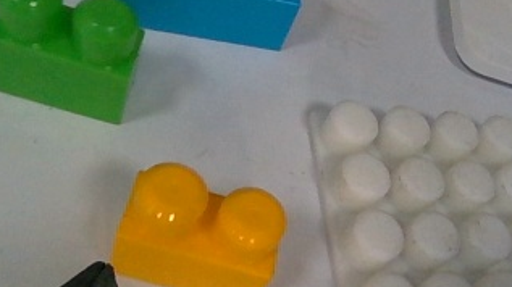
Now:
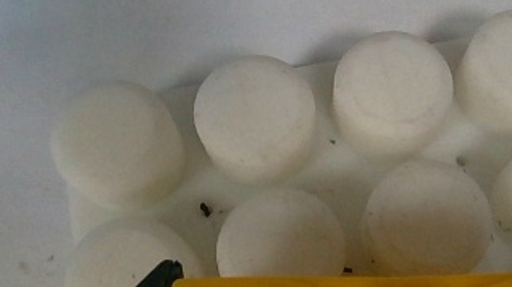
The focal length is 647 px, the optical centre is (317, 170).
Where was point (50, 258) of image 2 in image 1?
[304, 172]
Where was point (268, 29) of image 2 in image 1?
[390, 104]
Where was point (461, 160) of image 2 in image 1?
[476, 169]
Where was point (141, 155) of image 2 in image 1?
[370, 130]
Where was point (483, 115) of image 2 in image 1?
[487, 152]
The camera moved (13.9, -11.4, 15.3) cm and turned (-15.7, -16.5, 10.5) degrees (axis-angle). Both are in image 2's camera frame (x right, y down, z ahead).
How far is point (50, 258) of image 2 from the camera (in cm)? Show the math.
Same point in image 1: (304, 172)
Lens distortion: small
With the camera's turn undone = (304, 172) rotated by (15.7, 16.5, -10.5) degrees = (481, -29)
Shift in x = 481 − 50 = 431 px
Pixels from centre = 481 − 317 = 164 px
Depth = (focal length × move right − pixels from centre × move ahead) ÷ shift = (647 × 13.9 − 164 × 15.3) ÷ 431 = (8993.3 − 2509.2) ÷ 431 = 6484.1 ÷ 431 = 15.0 cm
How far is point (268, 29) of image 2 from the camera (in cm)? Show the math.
Same point in image 1: (390, 104)
Lens distortion: small
With the camera's turn undone = (390, 104) rotated by (15.7, 16.5, -10.5) degrees = (571, -132)
Shift in x = 571 − 268 = 303 px
Pixels from centre = 571 − 317 = 254 px
Depth = (focal length × move right − pixels from centre × move ahead) ÷ shift = (647 × 13.9 − 254 × 15.3) ÷ 303 = (8993.3 − 3886.2) ÷ 303 = 5107.1 ÷ 303 = 16.9 cm
